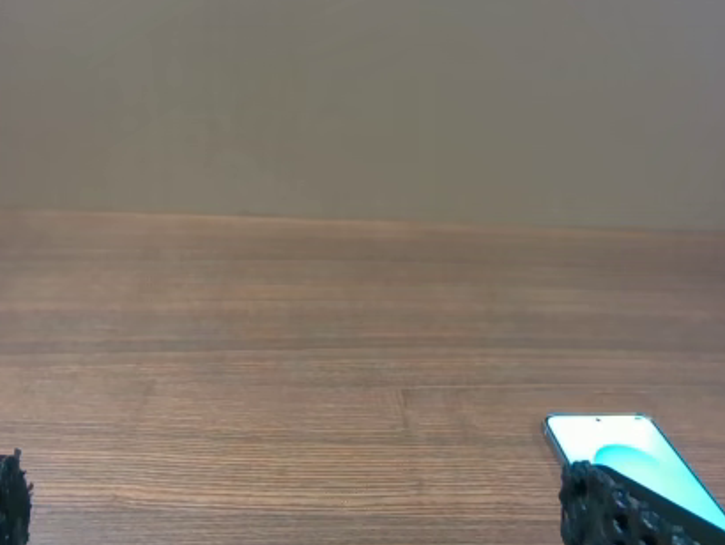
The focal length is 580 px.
The phone appears at a camera distance of 13.3 inches.
Relative to my fingers, the phone is on my right.
